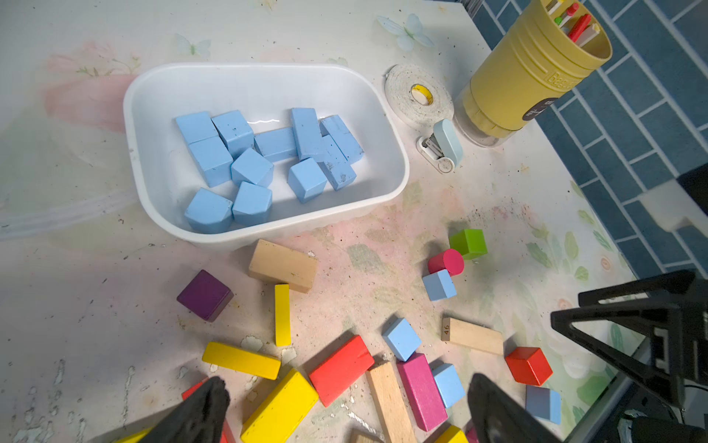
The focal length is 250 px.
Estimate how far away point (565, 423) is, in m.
0.31
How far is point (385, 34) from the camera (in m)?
0.44
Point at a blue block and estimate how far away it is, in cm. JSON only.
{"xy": [207, 213], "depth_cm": 22.3}
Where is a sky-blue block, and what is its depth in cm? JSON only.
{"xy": [234, 130], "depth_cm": 25.4}
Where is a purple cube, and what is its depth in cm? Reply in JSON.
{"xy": [205, 297], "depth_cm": 20.3}
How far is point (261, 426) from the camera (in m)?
0.19
